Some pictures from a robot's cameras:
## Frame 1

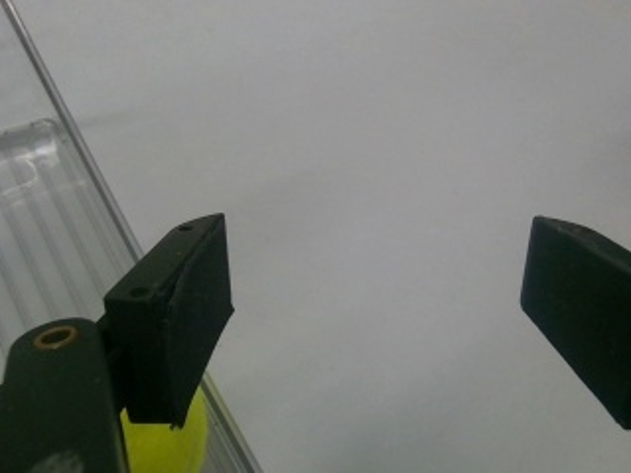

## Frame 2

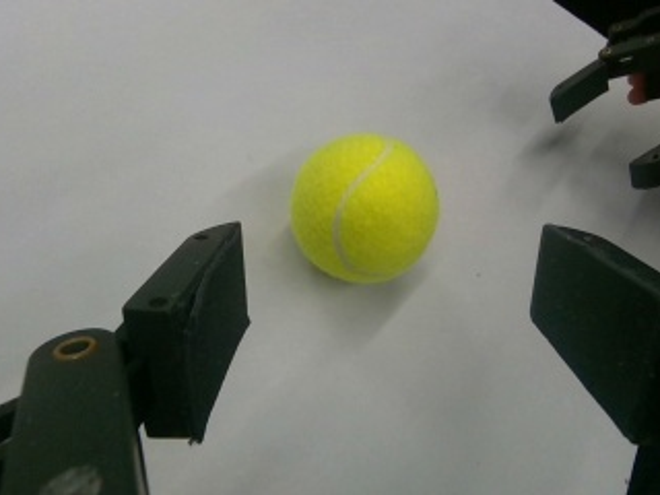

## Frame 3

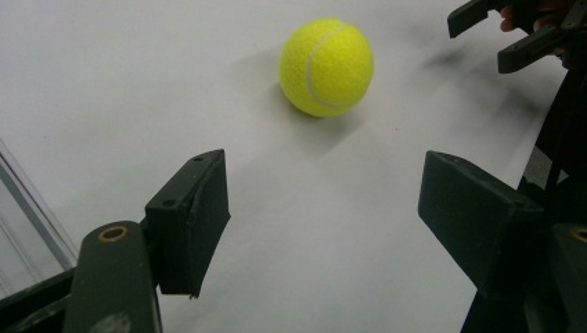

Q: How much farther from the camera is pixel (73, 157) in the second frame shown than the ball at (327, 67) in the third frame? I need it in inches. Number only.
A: 1.2
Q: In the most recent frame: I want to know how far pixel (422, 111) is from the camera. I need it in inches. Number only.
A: 11.1
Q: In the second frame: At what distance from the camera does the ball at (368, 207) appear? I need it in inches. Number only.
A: 6.8
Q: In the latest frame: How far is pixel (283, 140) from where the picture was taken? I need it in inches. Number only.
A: 8.5
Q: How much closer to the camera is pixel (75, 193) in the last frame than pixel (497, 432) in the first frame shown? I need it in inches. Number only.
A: 2.0
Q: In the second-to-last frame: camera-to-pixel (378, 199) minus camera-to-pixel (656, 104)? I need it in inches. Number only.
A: -9.0
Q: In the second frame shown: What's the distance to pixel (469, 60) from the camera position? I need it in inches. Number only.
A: 13.8
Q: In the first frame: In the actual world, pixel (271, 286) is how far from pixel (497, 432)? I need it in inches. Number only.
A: 5.3
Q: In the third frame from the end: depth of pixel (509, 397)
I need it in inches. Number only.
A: 8.5
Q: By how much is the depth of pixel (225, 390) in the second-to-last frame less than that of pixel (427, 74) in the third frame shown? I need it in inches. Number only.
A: 5.2
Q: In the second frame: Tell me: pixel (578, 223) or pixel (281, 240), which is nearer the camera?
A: pixel (281, 240)
